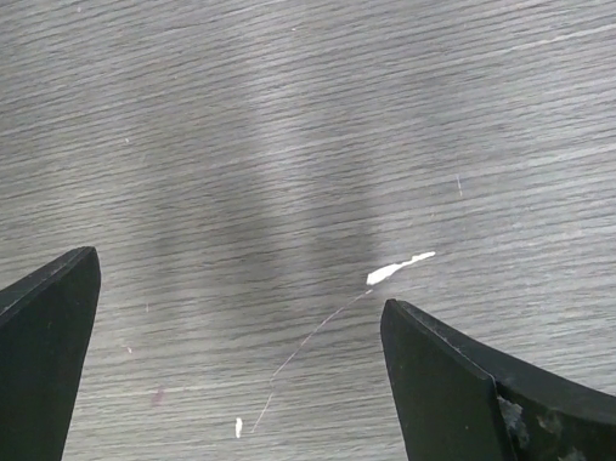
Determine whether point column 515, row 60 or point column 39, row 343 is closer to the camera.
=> point column 39, row 343
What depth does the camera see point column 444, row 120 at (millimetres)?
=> 196
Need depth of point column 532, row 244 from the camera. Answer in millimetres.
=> 199
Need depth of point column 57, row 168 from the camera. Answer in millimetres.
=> 201
